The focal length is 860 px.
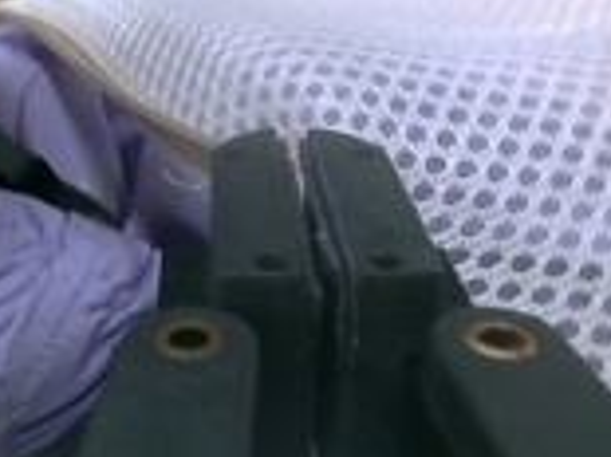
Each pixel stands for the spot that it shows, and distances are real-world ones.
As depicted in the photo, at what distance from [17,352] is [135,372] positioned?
6.2 cm

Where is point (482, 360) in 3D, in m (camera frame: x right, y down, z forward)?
(0.014, 0.010, 0.070)

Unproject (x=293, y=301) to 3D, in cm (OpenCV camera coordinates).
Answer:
(-0.1, 0.6, 7.9)

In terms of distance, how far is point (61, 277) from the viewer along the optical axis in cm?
12.6

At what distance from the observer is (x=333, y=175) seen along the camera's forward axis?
0.095m

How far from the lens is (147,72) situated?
15.1 cm

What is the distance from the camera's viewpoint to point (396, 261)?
3.18 inches

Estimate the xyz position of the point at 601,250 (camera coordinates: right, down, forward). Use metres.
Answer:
(0.045, 0.003, 0.137)

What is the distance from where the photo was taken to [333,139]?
0.106 m

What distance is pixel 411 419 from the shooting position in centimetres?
8.1

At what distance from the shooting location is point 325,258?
0.085 meters

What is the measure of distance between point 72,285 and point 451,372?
7.2 centimetres

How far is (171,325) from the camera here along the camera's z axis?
0.072 meters

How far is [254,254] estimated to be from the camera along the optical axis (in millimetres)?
80

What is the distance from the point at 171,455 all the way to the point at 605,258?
0.096 meters
